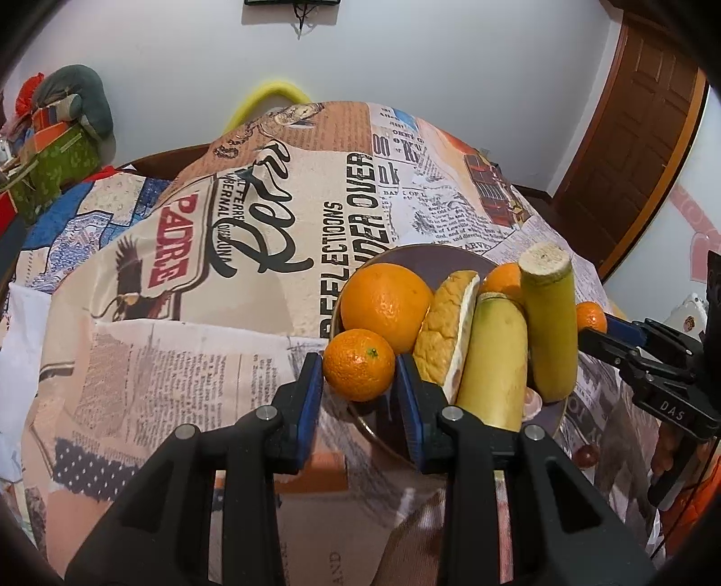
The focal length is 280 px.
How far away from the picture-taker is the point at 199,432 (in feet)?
0.209

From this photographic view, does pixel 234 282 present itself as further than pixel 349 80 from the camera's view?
No

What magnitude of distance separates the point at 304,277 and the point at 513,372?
162 millimetres

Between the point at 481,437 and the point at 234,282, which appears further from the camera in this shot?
the point at 234,282

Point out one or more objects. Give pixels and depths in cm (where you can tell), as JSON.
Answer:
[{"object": "door", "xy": [631, 135]}, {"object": "tablecloth", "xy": [189, 271], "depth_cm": 19.3}, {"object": "dark plate", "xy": [433, 262], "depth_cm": 23.5}, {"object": "pomelo wedge", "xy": [446, 334], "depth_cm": 12.6}, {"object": "small mandarin", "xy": [359, 365], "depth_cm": 11.4}]

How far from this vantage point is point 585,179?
145.6cm

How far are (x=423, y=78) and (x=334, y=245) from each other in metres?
1.363

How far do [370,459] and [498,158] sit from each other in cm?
198.2

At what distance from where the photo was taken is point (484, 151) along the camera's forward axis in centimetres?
151.3

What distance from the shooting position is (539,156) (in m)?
1.591

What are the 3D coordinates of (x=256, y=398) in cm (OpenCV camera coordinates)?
(-6.1, 6.3, 14.4)

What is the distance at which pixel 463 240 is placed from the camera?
0.293m

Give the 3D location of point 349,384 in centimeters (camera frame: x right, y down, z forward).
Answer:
(-0.5, 4.0, 11.4)

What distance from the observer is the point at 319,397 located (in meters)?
0.102

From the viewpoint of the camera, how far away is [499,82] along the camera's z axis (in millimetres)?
1112

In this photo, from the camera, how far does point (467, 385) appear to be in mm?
128

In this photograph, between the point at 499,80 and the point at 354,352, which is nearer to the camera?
the point at 354,352

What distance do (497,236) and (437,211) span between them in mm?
86
